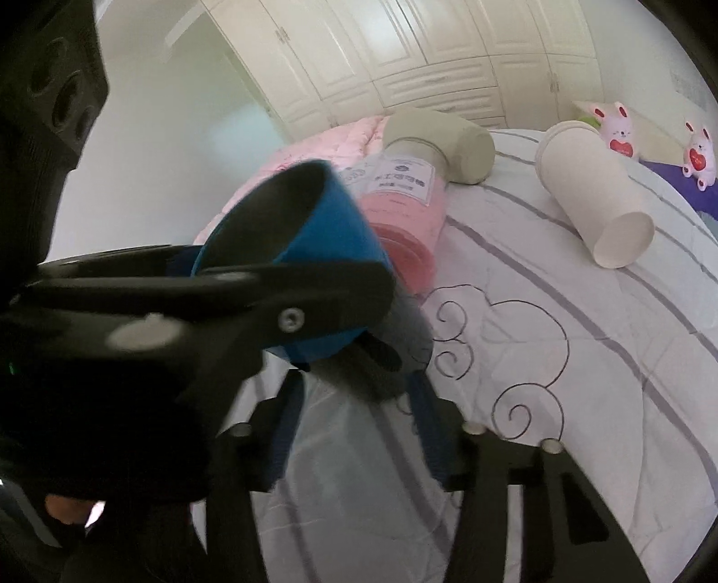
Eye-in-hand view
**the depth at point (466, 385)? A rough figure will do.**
13 centimeters

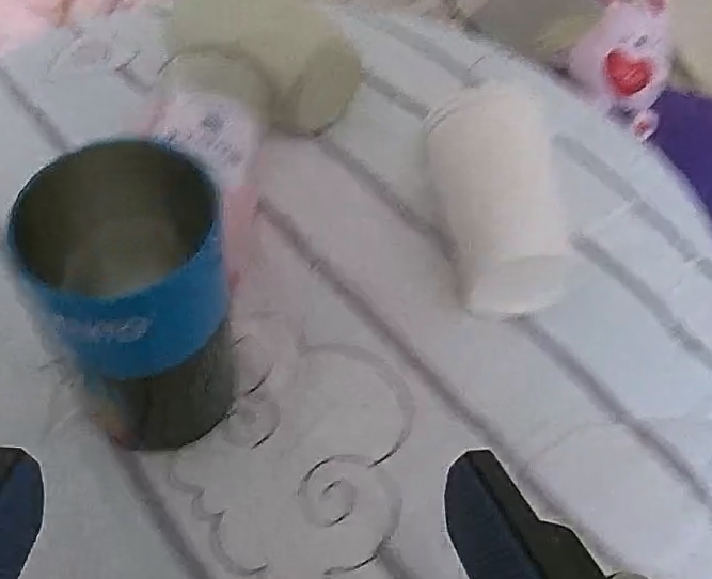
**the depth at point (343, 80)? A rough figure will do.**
36 centimeters

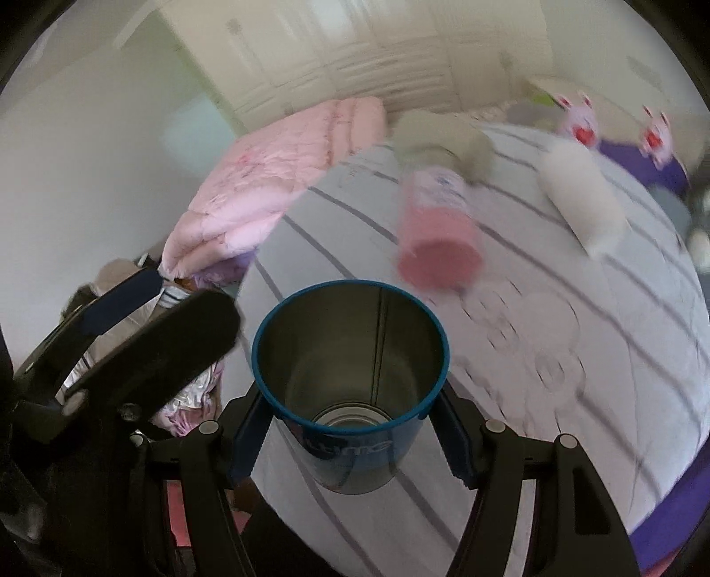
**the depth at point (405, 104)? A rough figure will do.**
146 centimeters

